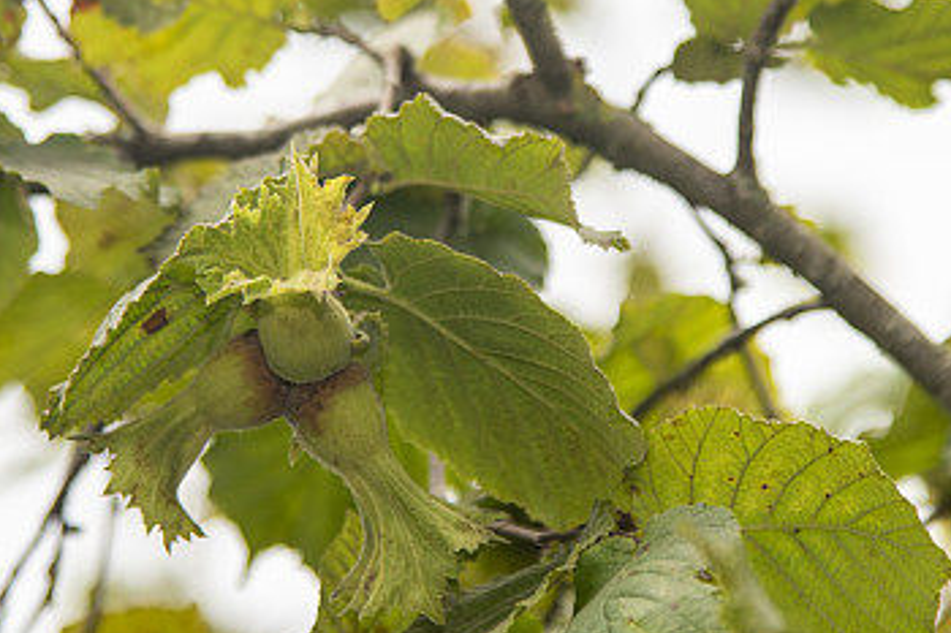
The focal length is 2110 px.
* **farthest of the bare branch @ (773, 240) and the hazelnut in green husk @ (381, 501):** bare branch
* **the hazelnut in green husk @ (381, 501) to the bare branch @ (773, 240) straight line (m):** 0.107
